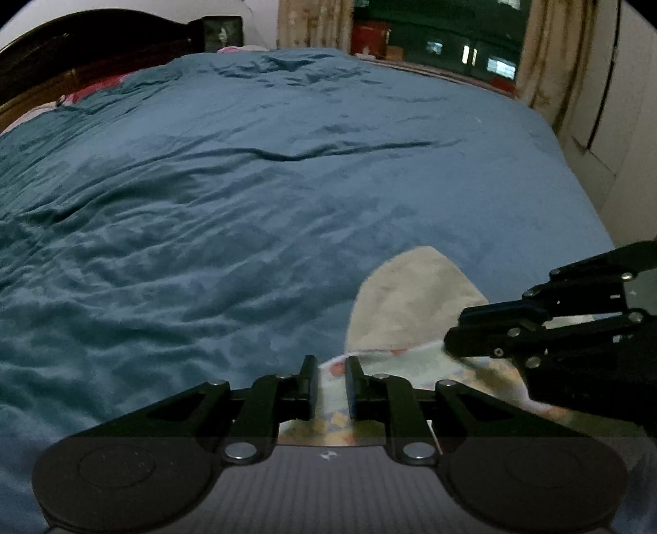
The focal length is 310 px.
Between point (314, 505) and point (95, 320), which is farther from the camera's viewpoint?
point (95, 320)

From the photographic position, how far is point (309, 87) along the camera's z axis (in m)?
0.803

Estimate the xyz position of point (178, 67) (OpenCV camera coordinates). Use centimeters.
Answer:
(-78.0, -113.4, 110.9)

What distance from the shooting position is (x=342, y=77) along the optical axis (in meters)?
0.842

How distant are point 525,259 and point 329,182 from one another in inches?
9.09

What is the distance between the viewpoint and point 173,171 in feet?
1.116

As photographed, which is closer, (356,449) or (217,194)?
(356,449)

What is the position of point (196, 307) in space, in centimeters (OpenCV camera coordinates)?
(-10.4, 1.5, 22.2)

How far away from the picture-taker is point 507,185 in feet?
1.229

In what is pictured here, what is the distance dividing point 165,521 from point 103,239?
34.8 centimetres

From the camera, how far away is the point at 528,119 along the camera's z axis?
2.477 ft

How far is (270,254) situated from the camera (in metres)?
0.259

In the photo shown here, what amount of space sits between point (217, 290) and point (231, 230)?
2.90 inches

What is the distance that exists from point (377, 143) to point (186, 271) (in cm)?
35.7

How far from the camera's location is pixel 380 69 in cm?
87.6

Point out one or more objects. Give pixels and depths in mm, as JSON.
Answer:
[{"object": "wrinkled blue bedspread", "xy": [287, 185], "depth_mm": 336}]

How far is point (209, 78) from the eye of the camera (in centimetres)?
101.7

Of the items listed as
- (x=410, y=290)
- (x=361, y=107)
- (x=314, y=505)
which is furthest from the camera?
(x=361, y=107)
